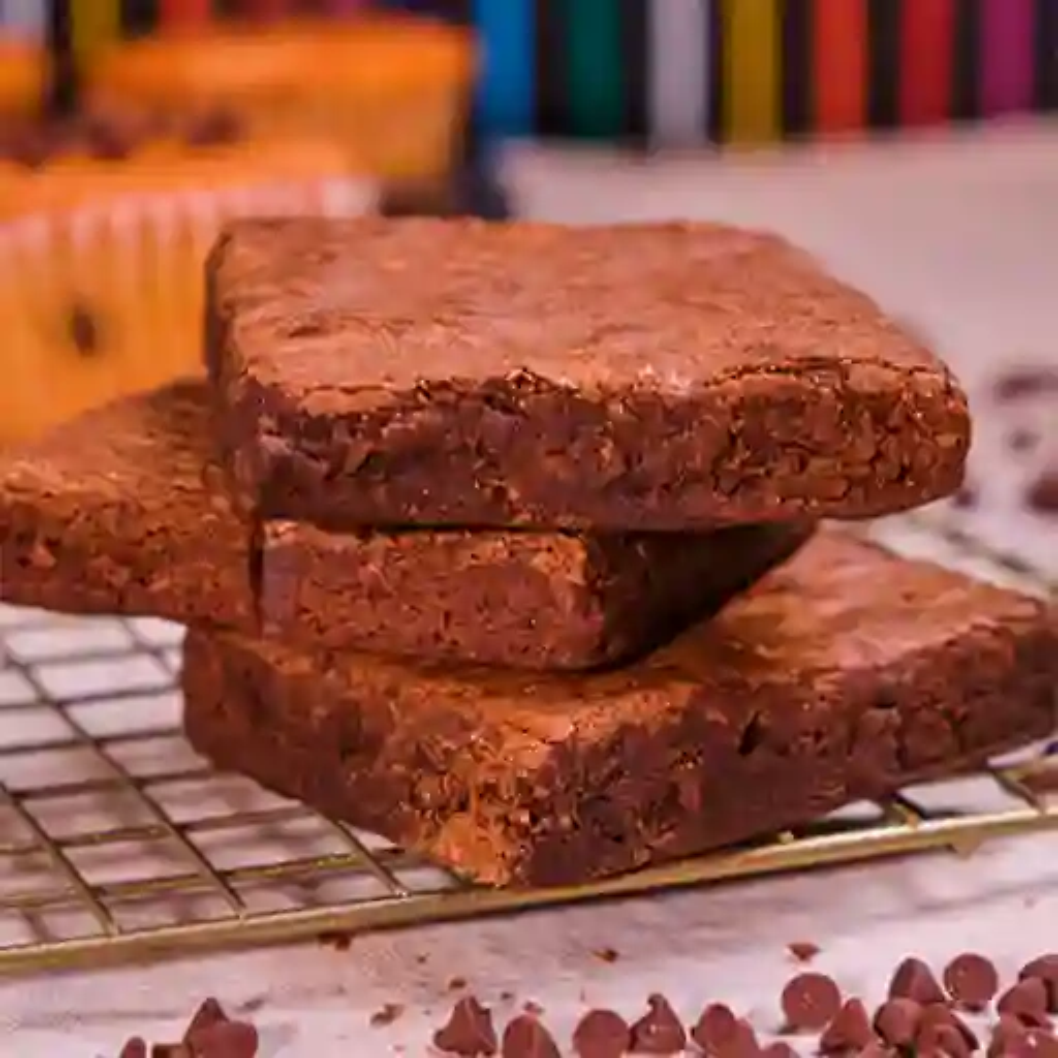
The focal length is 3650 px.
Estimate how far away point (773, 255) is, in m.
0.412
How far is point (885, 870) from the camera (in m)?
0.379
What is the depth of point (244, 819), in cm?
38.3
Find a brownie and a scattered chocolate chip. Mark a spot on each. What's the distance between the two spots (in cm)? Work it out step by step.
Brownie: at (565, 379), depth ≈ 35.1 cm
Scattered chocolate chip: at (811, 1003), depth ≈ 34.5 cm
Gap in the image plane ≈ 6.3 cm
Depth gap = 35.1 − 34.5 = 0.6 cm
Total distance = √(gap in the image plane² + depth gap²) = √(6.3² + 0.6²) = 6.3 cm
